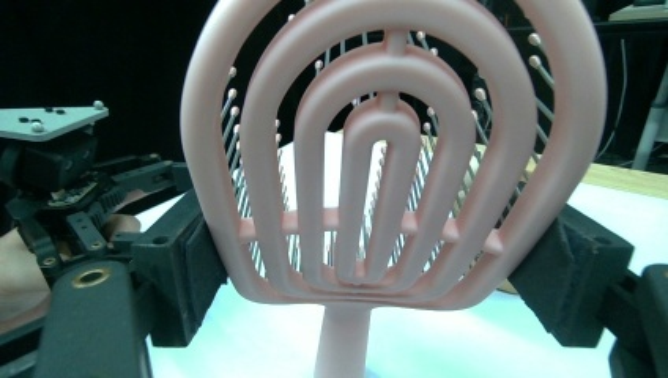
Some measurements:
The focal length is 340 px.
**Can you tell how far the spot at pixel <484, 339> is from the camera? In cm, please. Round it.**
about 23 cm

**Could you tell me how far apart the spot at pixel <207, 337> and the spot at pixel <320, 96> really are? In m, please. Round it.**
about 0.26 m

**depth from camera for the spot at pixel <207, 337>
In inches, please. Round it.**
about 11 in

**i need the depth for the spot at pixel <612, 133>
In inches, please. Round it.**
about 54 in

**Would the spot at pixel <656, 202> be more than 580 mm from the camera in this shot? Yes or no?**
no

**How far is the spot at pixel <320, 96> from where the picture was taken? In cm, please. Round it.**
about 6 cm

